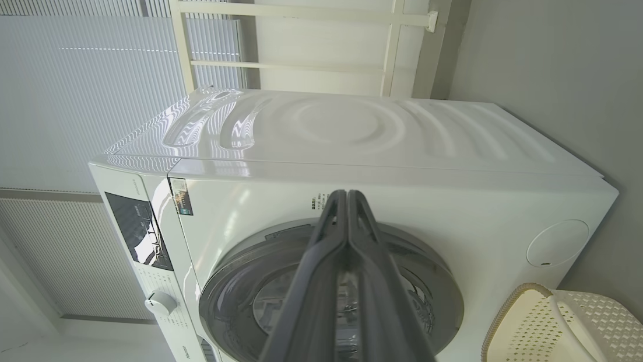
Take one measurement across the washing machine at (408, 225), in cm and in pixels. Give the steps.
Physical span ≈ 74.2 cm
Edges: (113, 225), (598, 225)
Span in the image = 598 - 113 = 485 px
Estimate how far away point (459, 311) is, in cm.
44.0
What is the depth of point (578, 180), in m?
0.41
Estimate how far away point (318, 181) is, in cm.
38.3
